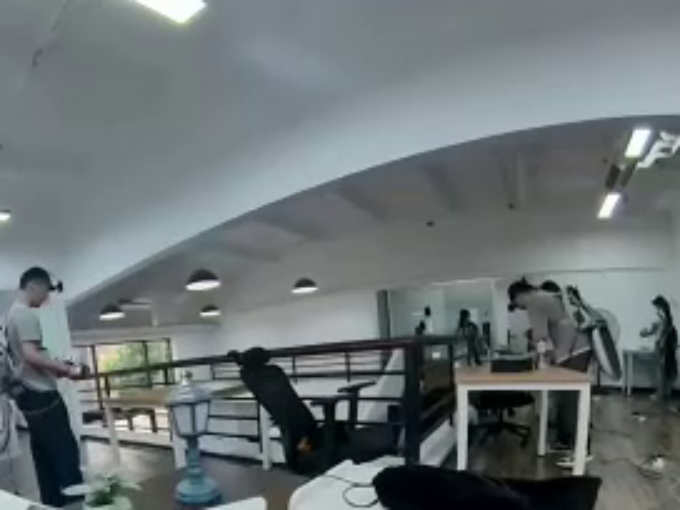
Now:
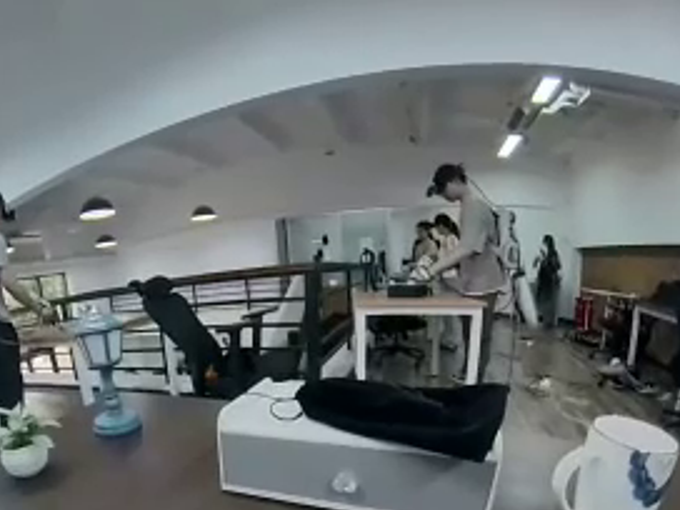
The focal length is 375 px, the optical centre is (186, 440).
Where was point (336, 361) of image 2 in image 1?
[436, 438]
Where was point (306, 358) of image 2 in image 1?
[404, 434]
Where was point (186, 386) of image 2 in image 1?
[278, 456]
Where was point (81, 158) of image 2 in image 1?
[188, 233]
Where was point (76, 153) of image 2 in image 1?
[183, 228]
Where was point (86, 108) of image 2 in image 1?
[193, 185]
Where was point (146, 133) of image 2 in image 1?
[248, 209]
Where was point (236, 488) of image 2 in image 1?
out of view
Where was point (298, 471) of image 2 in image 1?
out of view
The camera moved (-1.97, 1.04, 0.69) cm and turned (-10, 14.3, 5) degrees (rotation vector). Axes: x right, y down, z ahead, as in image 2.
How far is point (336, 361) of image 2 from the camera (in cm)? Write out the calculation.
Match in image 1: (436, 438)
Lens distortion: too large to triangulate
Depth by eye ≈ 305.3 cm
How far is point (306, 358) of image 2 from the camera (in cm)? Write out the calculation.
Match in image 1: (404, 434)
Lens distortion: too large to triangulate
Depth by eye ≈ 250.7 cm
